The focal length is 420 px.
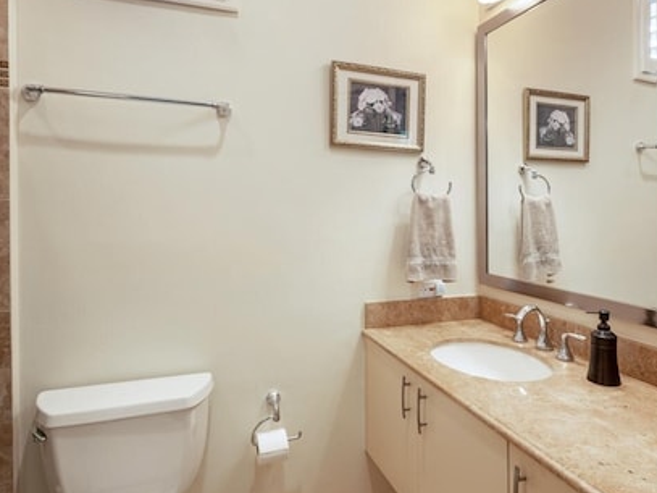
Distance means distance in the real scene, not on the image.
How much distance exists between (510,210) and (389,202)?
0.48 m

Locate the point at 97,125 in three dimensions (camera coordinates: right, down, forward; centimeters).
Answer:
(-76, -40, 137)

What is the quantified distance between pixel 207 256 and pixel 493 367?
111 cm

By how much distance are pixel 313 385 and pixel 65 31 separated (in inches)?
59.2

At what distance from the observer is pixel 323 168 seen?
163 centimetres

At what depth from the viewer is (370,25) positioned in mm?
1651

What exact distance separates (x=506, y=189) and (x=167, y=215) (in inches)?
51.6

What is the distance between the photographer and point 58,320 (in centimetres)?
138

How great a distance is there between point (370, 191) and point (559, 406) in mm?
976

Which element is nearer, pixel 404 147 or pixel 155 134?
pixel 155 134

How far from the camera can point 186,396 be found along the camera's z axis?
134 centimetres

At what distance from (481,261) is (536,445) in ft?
3.44

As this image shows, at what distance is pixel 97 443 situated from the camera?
4.15ft

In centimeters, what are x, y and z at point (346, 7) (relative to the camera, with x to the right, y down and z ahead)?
(7, -95, 162)

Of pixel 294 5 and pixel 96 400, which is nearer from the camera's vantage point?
pixel 96 400

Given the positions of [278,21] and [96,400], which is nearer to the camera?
[96,400]

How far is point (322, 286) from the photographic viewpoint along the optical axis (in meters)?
1.65

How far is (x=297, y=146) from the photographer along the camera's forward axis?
1.59m

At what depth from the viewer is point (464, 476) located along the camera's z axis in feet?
3.66

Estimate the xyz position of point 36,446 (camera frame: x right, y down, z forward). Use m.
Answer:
(-0.94, 0.64, 1.39)

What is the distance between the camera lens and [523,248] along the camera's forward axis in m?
1.62
